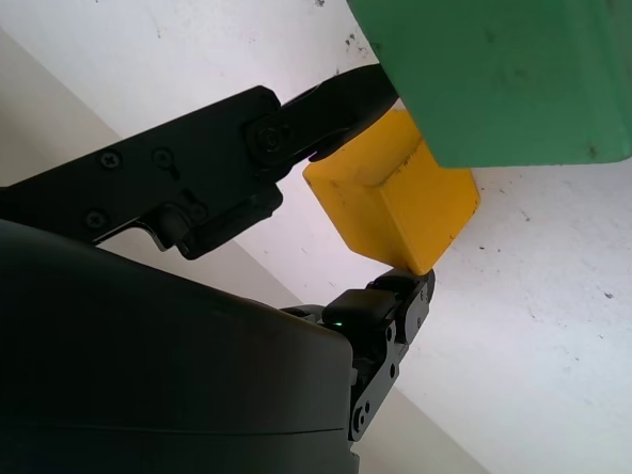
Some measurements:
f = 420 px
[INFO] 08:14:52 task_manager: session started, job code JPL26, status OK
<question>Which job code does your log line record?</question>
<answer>The job code recorded is JPL26.</answer>
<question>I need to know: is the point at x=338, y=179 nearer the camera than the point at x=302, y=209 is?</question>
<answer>Yes.</answer>
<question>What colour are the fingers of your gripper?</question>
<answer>Black</answer>
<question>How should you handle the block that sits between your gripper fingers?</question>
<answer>Close the fingers evenly on opposite sides of it and avoid knocking the other block nearby.</answer>
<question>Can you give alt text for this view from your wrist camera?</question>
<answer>A robot gripper reaches around a block on a scuffed pale surface, with another block close to the camera.</answer>
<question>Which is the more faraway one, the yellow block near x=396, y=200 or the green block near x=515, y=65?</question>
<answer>The yellow block.</answer>
